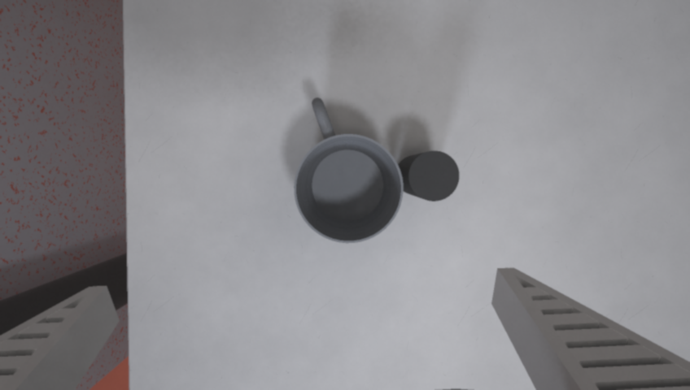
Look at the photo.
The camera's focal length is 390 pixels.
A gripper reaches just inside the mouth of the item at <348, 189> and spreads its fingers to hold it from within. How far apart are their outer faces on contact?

8.2 centimetres

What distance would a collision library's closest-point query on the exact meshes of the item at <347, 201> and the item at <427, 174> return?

0.4 centimetres

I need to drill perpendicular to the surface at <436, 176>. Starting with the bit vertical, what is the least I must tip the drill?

0 degrees

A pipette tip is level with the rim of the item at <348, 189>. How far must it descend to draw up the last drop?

7.3 centimetres

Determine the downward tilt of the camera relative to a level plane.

86 degrees

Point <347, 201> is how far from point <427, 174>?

10.2 centimetres

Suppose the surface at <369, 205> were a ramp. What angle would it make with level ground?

1 degree

